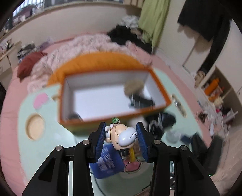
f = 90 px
Prompt: Which of the small figurine keychain @ (121, 138) and the orange box @ (160, 89) is at the greater distance from the camera?
Response: the orange box

Prompt: Is the separation between the spot at (169, 35) and the camera under 30 centimeters?
Response: no

Prompt: Tell me: the spot at (117, 172) or the spot at (73, 43), which is nearer the camera?
Response: the spot at (117, 172)

Prompt: Say which is more distant from the camera: the spot at (72, 85) or the spot at (63, 85).
Response: the spot at (72, 85)

Prompt: Please estimate how far the small figurine keychain @ (121, 138) lies from the orange box @ (160, 89). (Unit: centimetres)
Response: 18.4 centimeters

Prompt: Estimate depth: the spot at (131, 84). (Unit: centimetres)
Response: 26.5 centimeters

